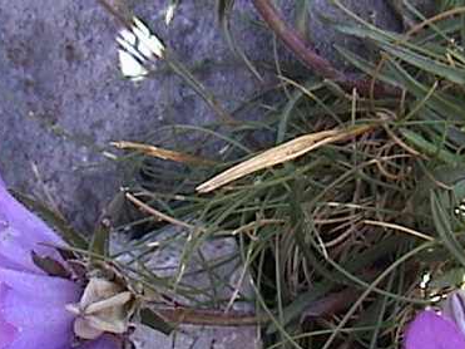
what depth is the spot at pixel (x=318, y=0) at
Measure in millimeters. 432mm
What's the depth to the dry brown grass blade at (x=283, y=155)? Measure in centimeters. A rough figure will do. 40cm
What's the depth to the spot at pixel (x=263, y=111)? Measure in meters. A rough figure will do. 0.44m
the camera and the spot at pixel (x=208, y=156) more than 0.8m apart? no
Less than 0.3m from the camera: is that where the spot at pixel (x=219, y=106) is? no
